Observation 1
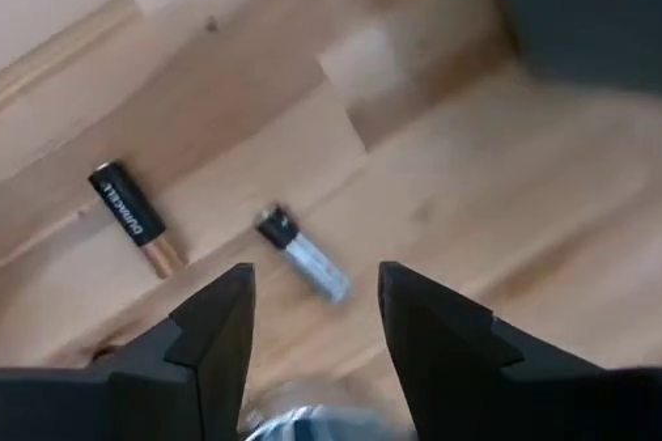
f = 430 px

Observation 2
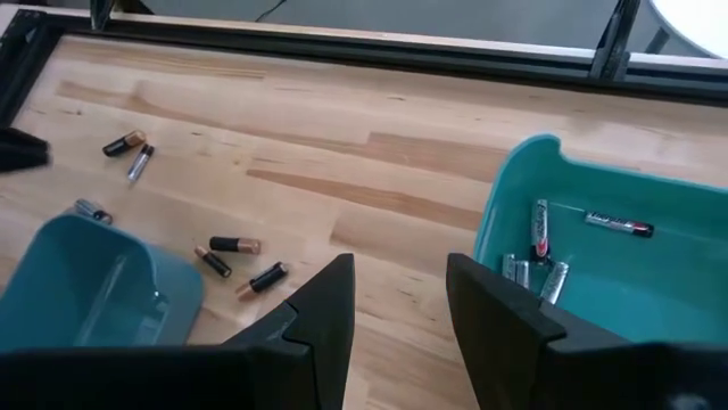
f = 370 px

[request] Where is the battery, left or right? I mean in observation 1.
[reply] left
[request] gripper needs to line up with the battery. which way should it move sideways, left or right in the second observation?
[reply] right
